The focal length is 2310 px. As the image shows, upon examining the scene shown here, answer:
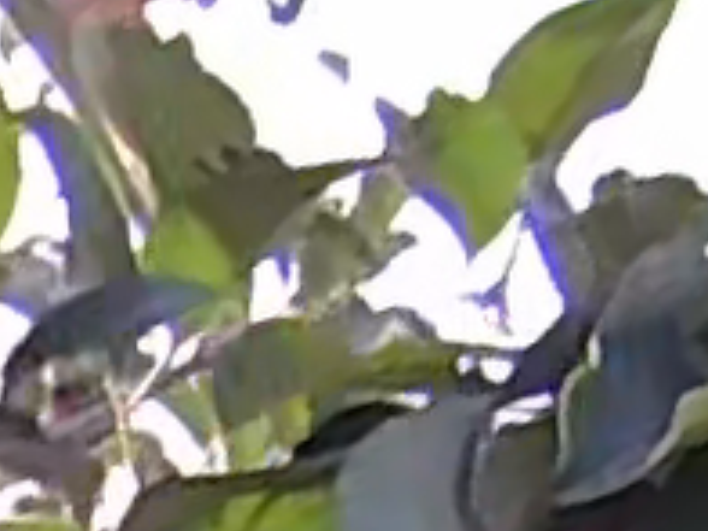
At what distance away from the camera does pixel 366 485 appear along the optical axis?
1.134 feet

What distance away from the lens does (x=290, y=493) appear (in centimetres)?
37.1

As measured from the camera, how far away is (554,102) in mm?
578

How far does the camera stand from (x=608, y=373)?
34.8cm

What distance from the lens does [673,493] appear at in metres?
0.37

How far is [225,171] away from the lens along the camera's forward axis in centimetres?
42.2
